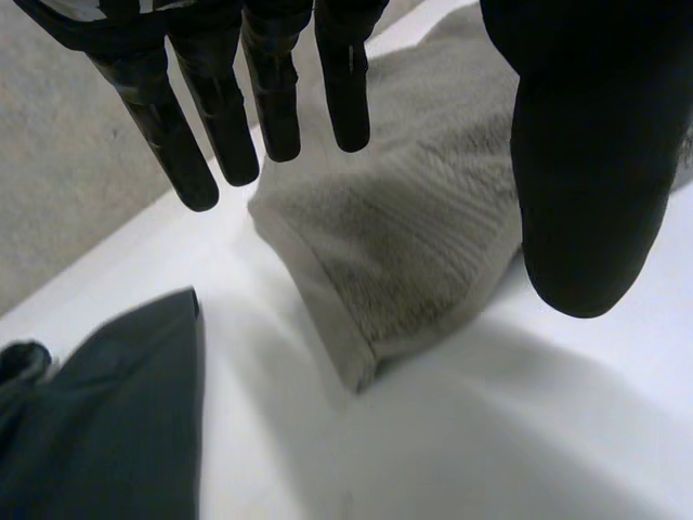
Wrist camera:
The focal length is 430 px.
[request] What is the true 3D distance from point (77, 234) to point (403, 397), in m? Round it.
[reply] About 0.58 m.
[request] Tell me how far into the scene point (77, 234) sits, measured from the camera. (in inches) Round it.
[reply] 22 in, roughly.
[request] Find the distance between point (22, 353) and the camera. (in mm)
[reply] 290 mm from the camera.
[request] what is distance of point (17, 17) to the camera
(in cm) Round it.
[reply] Close to 48 cm.
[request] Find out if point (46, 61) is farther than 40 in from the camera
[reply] no
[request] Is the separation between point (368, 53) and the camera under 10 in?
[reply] no
